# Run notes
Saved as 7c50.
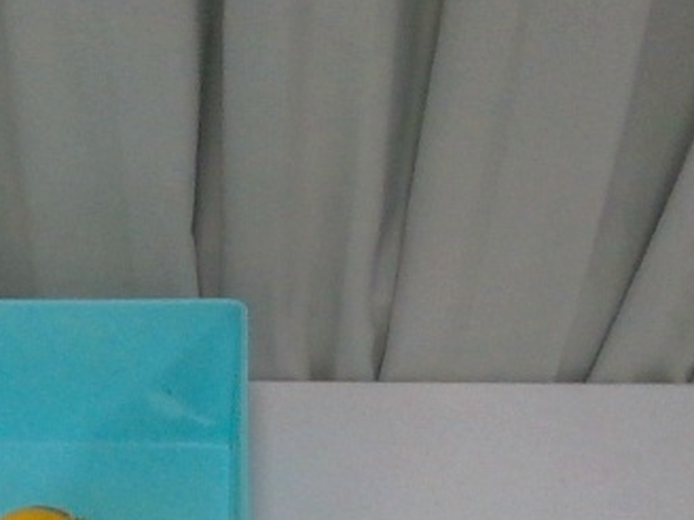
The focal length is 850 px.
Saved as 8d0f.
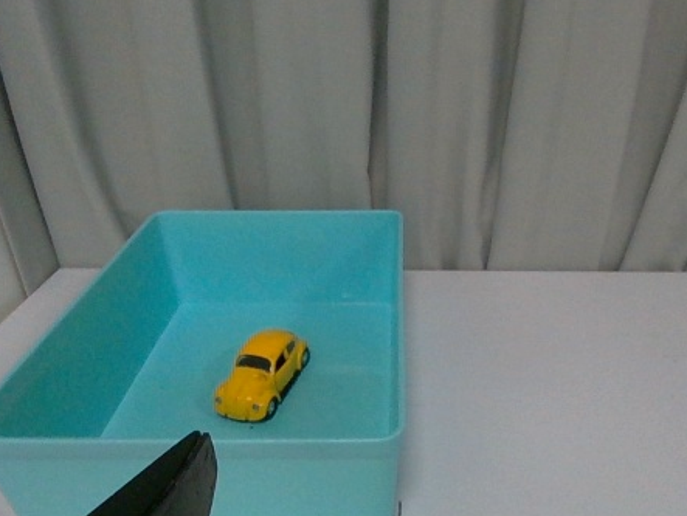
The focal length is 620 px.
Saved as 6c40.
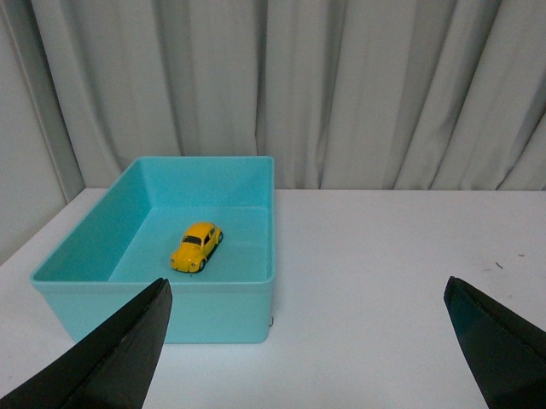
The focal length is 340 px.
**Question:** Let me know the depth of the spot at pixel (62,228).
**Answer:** Approximately 58.2 centimeters.

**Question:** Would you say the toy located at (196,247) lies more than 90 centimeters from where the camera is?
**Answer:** Nope.

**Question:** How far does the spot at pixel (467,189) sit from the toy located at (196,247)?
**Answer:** Approximately 55.3 centimeters.

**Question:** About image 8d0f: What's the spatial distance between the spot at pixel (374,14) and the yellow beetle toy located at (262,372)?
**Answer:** Approximately 32.7 centimeters.

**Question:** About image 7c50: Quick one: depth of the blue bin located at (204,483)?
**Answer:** Approximately 49.0 centimeters.

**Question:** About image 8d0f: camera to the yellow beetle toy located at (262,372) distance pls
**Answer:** Approximately 46.2 centimeters.

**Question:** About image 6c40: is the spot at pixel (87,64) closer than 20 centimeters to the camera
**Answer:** Nope.

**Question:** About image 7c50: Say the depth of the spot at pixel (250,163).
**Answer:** Approximately 50.7 centimeters.

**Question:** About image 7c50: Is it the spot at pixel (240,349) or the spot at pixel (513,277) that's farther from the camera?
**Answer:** The spot at pixel (513,277).

